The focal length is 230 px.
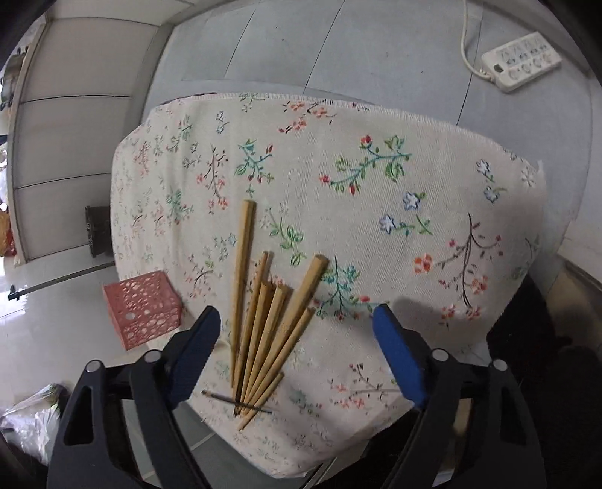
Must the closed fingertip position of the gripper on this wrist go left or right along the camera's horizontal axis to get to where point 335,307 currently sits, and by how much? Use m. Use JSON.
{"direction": "right", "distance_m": 0.025}

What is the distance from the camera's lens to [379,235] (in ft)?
0.411

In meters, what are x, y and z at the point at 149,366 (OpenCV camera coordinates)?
(-0.053, 0.042, 0.063)

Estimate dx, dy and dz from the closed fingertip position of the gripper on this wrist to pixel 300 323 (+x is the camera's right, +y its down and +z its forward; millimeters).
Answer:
(1, 20, 40)

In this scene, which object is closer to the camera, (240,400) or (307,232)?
(307,232)

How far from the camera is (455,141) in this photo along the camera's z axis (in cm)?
9.5

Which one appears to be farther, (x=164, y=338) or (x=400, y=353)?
(x=164, y=338)

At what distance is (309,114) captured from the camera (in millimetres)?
136

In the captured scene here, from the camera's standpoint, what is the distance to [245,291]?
20.2 centimetres

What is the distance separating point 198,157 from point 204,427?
0.643 meters

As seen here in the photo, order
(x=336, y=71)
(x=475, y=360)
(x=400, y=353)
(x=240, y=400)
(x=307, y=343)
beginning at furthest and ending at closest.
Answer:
1. (x=336, y=71)
2. (x=240, y=400)
3. (x=307, y=343)
4. (x=475, y=360)
5. (x=400, y=353)

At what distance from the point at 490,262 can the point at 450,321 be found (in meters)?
0.041

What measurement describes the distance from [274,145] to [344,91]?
323mm

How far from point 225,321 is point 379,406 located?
0.567 feet

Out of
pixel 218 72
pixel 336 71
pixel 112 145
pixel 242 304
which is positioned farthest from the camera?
pixel 112 145

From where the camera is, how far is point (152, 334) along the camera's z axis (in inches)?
10.57

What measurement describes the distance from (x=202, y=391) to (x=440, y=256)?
434 millimetres

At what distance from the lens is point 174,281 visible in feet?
0.941

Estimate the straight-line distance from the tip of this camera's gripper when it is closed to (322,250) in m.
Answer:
0.044

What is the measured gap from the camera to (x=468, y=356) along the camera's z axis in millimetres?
108

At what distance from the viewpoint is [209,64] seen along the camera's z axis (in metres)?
0.532

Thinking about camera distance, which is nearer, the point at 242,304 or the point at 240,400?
the point at 242,304

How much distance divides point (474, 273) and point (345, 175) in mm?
93

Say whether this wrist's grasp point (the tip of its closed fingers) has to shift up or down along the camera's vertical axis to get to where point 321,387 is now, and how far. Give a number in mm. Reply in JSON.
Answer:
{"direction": "down", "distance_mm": 84}

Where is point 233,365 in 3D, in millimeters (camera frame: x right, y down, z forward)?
(-75, 139, 244)

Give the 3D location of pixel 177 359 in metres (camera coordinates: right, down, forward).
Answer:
(-0.045, 0.042, 0.072)

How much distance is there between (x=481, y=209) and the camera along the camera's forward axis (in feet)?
0.296
